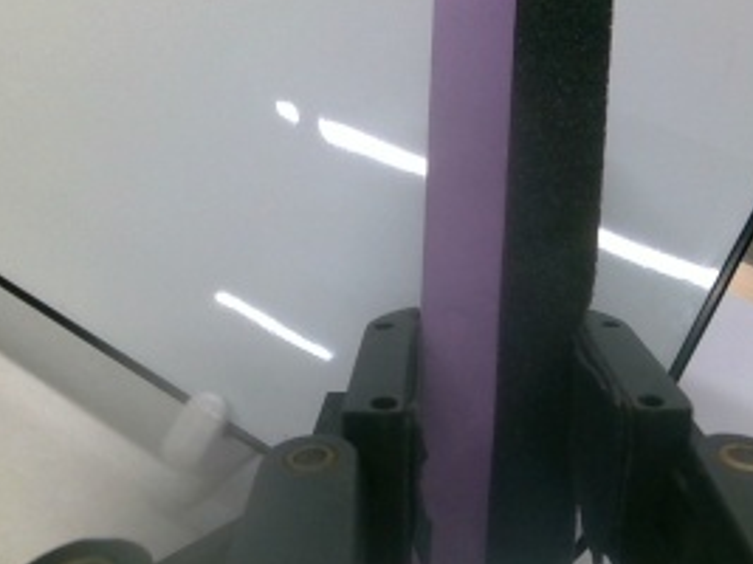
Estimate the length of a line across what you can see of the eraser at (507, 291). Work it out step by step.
Physical size ≈ 3.3 cm
Endpoints: (423, 286), (589, 296)
Size in the image = sqrt((589 - 423)^2 + (296 - 286)^2) = 166 px
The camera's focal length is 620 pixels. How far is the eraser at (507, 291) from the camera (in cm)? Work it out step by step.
Depth = focal length * physical size / size in the image = 620 * 3.3 / 166 = 12.3 cm
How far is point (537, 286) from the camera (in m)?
0.120
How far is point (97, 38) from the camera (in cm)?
19.4
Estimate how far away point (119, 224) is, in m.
0.184
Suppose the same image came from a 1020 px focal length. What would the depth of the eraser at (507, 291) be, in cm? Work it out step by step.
Depth = focal length * physical size / size in the image = 1020 * 3.3 / 166 = 20.3 cm
